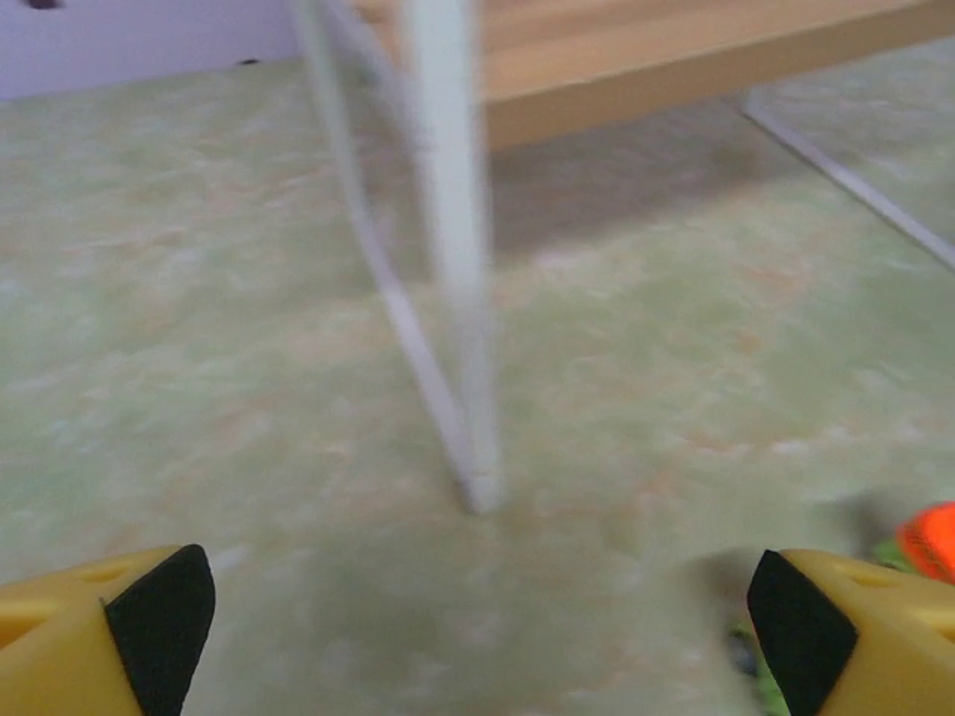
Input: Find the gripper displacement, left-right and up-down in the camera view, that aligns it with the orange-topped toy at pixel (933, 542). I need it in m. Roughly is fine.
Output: Right 0.14 m / down 0.07 m
